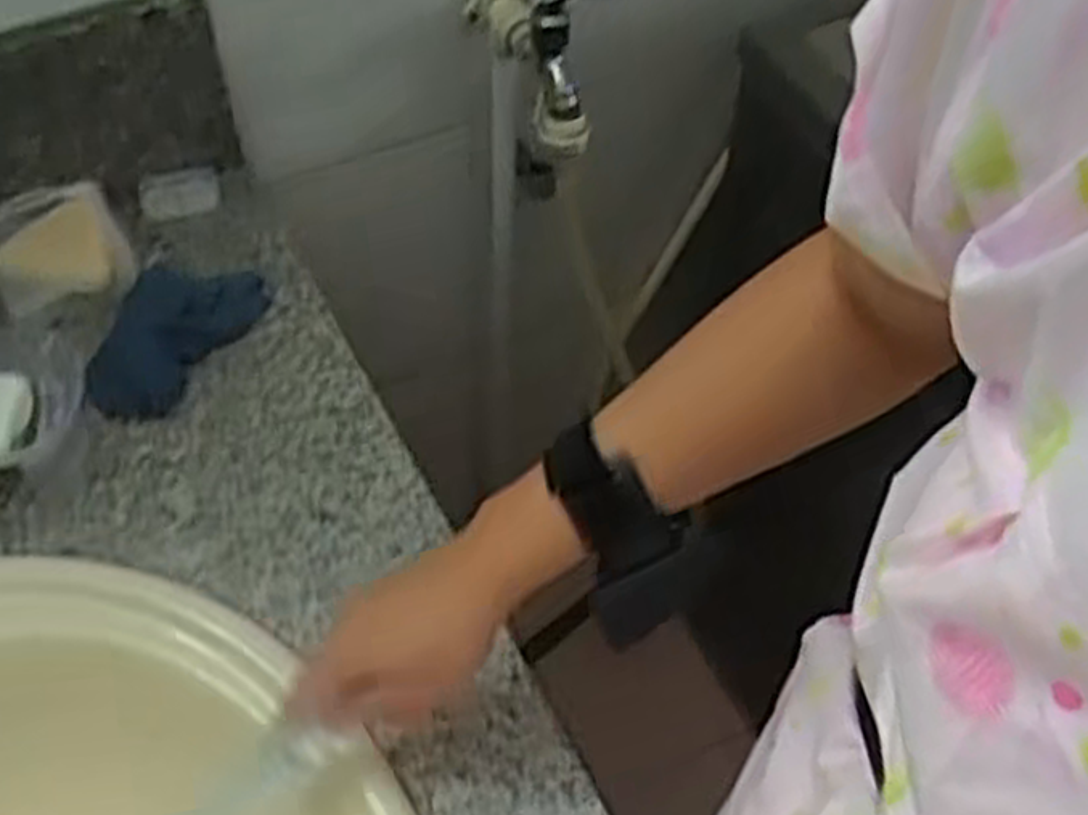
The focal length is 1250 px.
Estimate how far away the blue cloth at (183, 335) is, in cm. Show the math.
Endpoints: (250, 270), (106, 417)
Real span: about 13.9 cm
Apparent span = sqrt((250 - 106)^2 + (417 - 270)^2) = 206 px
Depth = focal length * real span / apparent span = 1250 * 13.9 / 206 = 84.3 cm
